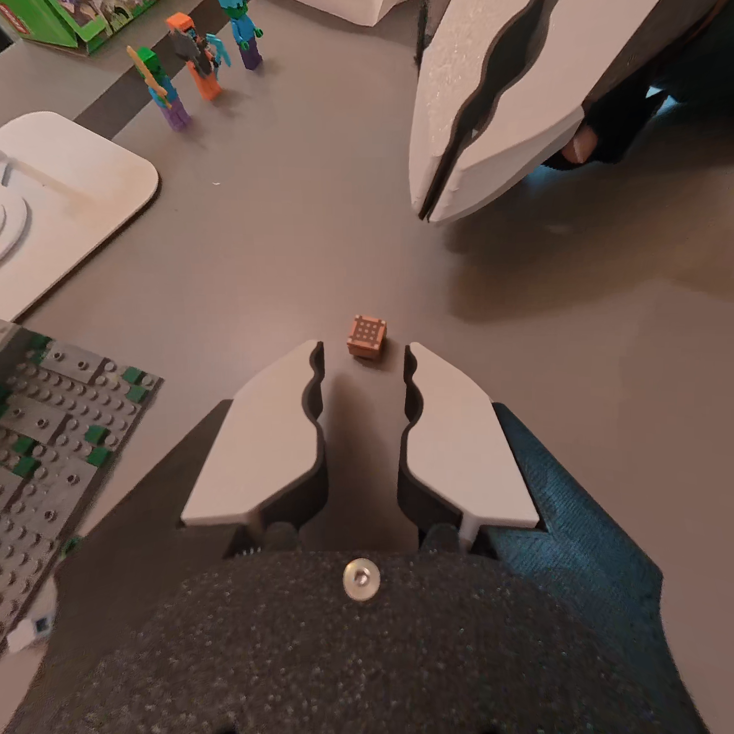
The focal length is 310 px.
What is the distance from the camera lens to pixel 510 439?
0.081 metres

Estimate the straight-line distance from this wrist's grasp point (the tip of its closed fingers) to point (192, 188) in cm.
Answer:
18.0

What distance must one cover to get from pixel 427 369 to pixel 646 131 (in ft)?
0.799

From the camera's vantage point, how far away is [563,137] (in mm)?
107

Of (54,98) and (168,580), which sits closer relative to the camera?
(168,580)

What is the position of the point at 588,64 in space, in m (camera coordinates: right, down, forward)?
(0.070, -0.095, 0.097)

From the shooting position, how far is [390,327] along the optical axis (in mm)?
168

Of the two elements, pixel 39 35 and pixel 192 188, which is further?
pixel 39 35

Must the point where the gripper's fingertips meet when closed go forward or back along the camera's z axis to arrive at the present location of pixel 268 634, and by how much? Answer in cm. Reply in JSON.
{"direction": "back", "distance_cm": 10.1}

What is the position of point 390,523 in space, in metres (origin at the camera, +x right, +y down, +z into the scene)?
(0.010, 0.069, 0.135)

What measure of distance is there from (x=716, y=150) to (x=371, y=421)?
27.4 cm

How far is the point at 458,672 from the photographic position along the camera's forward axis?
40mm

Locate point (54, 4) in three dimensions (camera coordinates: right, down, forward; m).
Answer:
(-0.252, -0.293, 0.249)

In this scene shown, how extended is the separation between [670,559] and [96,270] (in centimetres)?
33.0

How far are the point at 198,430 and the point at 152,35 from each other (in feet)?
1.358

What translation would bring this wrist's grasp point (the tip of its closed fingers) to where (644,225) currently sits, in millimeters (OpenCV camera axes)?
(162, -72, 34)

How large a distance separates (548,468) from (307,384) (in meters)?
0.069

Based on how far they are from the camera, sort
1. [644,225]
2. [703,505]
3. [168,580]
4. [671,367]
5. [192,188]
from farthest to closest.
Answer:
[192,188]
[644,225]
[671,367]
[703,505]
[168,580]

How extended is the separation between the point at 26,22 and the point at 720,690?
62.5 centimetres

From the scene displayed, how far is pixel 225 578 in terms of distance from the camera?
49mm

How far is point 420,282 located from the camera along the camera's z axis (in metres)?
0.176

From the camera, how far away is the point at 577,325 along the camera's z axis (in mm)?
160

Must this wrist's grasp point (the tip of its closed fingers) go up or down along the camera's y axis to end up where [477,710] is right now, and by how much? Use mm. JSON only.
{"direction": "down", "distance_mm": 51}

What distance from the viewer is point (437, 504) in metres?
0.067

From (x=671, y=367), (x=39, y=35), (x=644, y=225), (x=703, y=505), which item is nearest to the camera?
(x=703, y=505)

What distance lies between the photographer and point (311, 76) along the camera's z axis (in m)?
0.248
